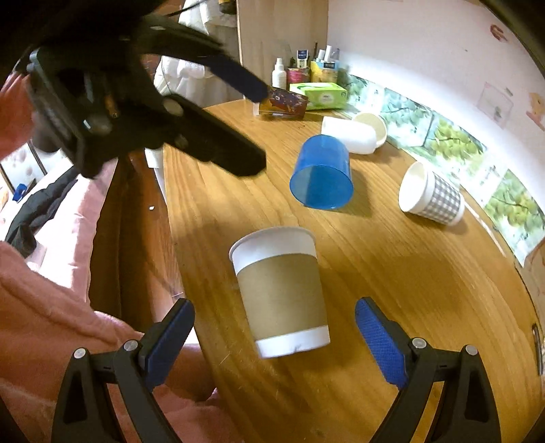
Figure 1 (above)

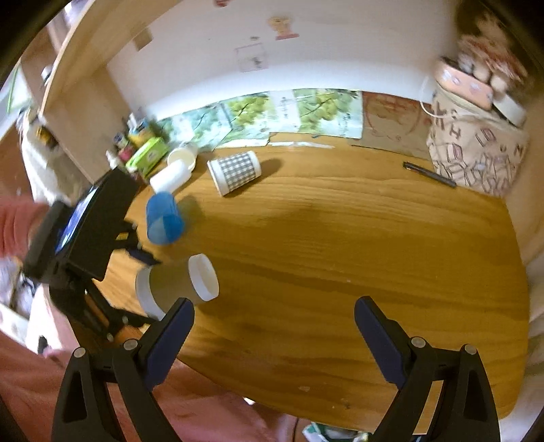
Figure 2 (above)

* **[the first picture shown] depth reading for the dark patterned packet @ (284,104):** 14.9 inches.
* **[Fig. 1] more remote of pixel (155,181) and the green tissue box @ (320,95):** Pixel (155,181).
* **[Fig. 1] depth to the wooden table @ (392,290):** 7.3 inches.
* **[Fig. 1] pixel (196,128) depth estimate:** 2.6 inches.
